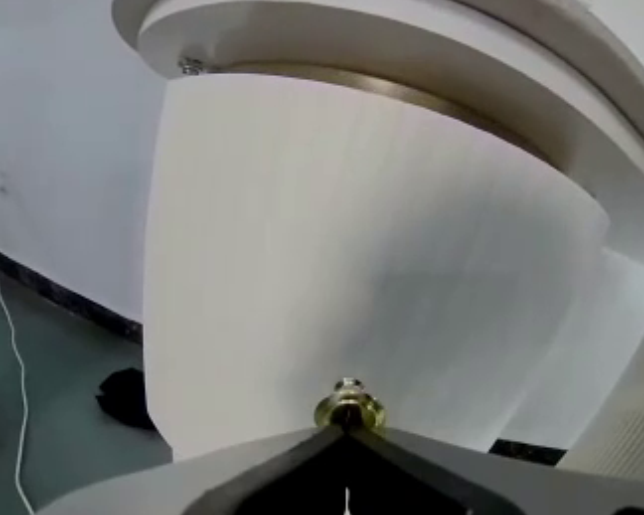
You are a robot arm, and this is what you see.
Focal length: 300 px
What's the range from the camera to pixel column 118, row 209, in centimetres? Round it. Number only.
82

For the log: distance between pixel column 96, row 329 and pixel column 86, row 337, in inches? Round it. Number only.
2

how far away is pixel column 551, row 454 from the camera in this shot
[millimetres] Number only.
739

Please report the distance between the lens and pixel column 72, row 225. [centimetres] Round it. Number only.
87

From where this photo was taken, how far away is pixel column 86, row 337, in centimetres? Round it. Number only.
86

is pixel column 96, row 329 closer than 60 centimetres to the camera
No.

